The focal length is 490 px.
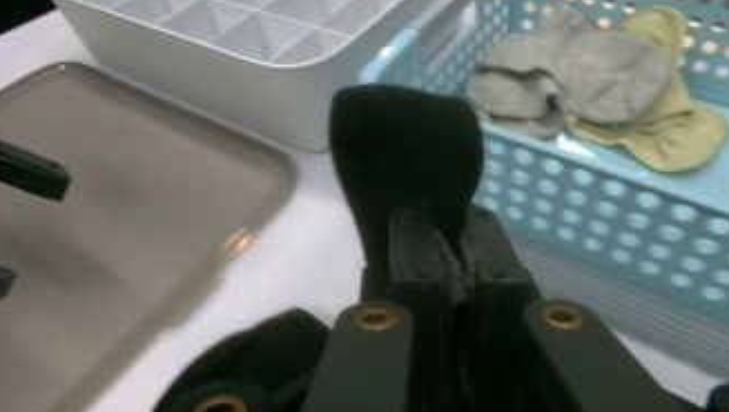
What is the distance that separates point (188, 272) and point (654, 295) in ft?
0.882

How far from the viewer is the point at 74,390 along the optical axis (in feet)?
0.857

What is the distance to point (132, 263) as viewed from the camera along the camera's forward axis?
1.024 ft

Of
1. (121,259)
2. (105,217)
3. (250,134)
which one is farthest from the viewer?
(250,134)

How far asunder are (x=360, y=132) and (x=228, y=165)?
0.872 feet

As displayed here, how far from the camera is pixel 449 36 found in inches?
13.18

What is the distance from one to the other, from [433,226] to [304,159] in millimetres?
267

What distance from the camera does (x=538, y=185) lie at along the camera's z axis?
0.245 m

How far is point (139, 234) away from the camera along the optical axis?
1.072 feet

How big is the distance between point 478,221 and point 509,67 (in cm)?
28.4

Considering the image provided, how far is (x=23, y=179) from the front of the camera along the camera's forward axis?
11.27 inches

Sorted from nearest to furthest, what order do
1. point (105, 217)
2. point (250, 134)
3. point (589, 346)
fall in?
1. point (589, 346)
2. point (105, 217)
3. point (250, 134)

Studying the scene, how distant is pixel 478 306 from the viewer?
7.7 cm

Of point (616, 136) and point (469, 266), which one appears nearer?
point (469, 266)

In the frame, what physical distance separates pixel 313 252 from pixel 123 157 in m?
0.183

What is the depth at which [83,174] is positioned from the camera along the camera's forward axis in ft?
1.220

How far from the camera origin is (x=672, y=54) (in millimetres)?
323

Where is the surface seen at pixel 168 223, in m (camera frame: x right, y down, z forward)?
(-0.130, 0.012, 0.330)

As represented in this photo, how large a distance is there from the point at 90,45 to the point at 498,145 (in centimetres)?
38.5

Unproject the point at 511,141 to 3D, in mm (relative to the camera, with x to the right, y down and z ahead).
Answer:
(72, -31, 231)

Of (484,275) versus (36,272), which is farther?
(36,272)

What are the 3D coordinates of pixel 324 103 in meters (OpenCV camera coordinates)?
(-0.026, -0.067, 0.321)

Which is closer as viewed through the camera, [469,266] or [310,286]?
[469,266]
